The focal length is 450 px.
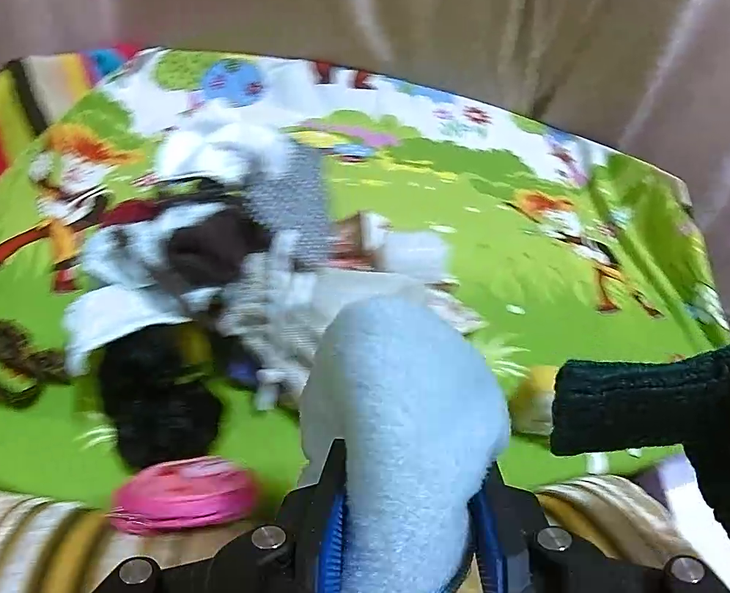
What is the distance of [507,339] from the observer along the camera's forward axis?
0.361m

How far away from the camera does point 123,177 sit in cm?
42.6

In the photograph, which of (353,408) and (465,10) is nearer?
(353,408)

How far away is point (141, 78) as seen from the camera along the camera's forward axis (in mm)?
560

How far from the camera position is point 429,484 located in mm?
81

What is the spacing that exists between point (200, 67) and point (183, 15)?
0.294ft

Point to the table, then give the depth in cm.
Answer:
[599,296], 45.0 cm

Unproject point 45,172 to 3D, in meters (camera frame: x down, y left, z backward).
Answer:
(-0.131, 0.326, -0.362)

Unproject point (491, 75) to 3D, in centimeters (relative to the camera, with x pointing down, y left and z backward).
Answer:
(-37.1, -19.9, -66.4)

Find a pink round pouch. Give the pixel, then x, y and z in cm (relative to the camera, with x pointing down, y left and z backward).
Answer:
(180, 494), at (8.7, 8.6, -17.9)

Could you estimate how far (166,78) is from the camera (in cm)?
57.7

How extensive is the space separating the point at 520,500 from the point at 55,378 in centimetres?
27.8

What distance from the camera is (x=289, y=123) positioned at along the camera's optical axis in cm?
60.4

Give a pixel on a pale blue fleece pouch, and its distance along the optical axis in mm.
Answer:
(400, 399), 90 mm

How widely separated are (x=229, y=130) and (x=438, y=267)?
17.5 cm

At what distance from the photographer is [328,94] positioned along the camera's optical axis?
644mm

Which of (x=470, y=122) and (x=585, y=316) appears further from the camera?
(x=470, y=122)

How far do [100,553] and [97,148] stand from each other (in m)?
0.467

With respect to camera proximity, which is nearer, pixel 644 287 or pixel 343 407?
pixel 343 407

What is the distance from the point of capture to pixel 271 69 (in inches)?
24.39
